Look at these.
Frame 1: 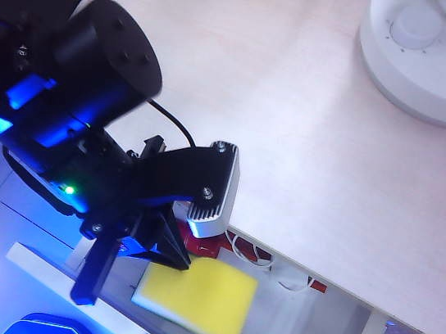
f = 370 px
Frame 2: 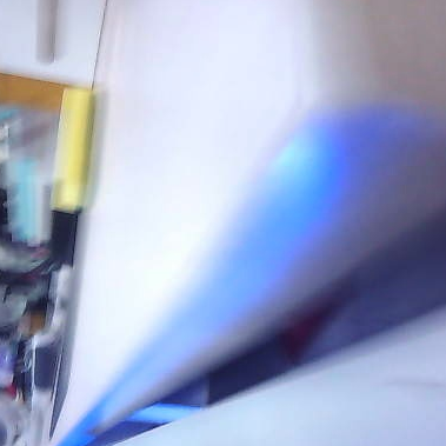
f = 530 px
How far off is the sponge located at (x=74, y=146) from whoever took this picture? approx. 50.7cm
